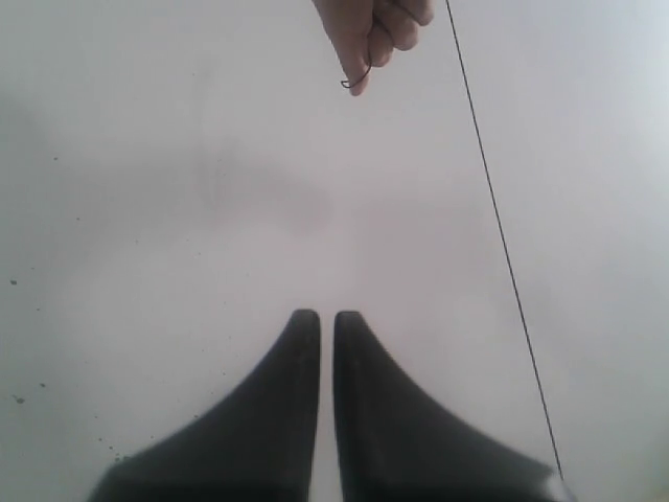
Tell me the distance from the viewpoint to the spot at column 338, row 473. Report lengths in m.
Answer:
~0.695 m
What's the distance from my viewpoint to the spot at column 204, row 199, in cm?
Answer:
~68.9 cm
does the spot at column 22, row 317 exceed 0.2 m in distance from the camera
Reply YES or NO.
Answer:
YES
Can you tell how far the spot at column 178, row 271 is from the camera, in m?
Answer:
~0.658 m
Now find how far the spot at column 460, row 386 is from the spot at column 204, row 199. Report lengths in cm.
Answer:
~48.0 cm
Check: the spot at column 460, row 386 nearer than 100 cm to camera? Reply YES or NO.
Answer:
YES
